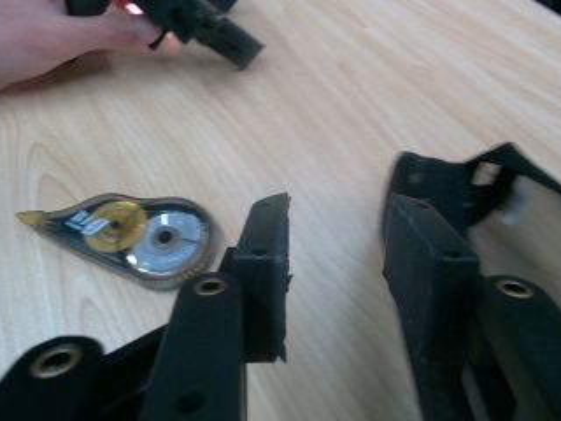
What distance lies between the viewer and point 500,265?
205mm

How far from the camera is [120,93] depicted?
27.6 centimetres

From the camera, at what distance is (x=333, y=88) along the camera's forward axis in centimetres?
28.8

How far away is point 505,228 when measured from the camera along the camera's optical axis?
0.207 m

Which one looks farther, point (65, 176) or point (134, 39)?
point (134, 39)

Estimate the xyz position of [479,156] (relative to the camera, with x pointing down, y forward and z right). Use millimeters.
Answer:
(-26, 176, 95)

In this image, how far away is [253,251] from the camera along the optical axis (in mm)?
77

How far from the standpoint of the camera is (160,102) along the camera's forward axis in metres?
0.272

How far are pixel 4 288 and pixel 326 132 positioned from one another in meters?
0.203

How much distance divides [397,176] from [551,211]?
7.0 centimetres

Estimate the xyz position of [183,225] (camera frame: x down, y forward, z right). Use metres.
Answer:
(0.008, 0.198, -0.050)

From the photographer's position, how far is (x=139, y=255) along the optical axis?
19.2 centimetres

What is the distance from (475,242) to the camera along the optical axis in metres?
0.212

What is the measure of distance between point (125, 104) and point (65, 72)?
0.060 metres

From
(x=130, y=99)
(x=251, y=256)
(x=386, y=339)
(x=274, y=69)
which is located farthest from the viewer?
(x=274, y=69)

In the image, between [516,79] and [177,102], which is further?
[516,79]

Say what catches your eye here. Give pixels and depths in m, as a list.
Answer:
- dispenser [127,235]: 0.195 m

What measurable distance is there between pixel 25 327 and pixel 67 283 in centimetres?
2.5
